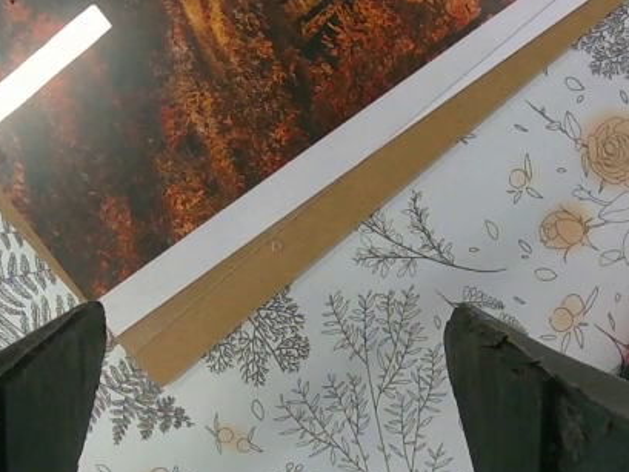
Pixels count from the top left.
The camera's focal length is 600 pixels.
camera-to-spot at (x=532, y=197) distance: 10.0 in
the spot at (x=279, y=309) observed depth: 9.8 in
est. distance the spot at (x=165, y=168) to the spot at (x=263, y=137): 1.6 in
